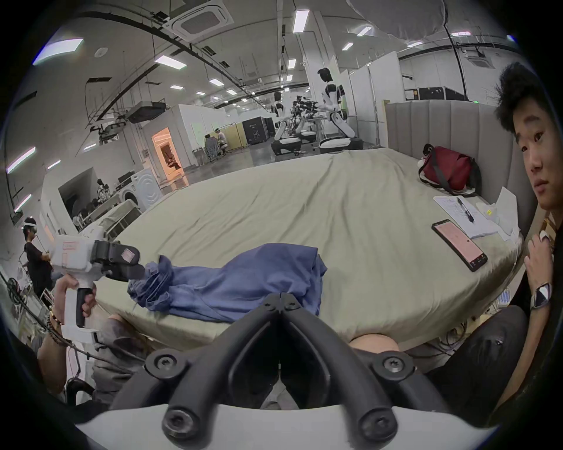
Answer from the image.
**Does point (294, 78) lie farther from the camera than point (276, 240)? Reply YES or NO.**
YES

**the depth at point (158, 128)? In m, please. Number only.**
5.24

**What's the z-distance of point (398, 232) from the camera? In m, please. Number only.**
0.32

**Less than 13 m between the lens and point (166, 143)? Reply YES or NO.**
YES

**Where along the depth axis is point (327, 115), counting from the camera? In m, please. Number only.**
2.19

**Determine whether point (351, 119) is located at a distance greater than 2 m from the camera. Reply YES or NO.**
YES

**Estimate, in the real 3D scene, the distance from point (294, 78) to point (327, 115). In m, please. Number only.**
6.42

**Quick check: how far is point (276, 240) from point (351, 119)? In m, please. Number only.**
4.58

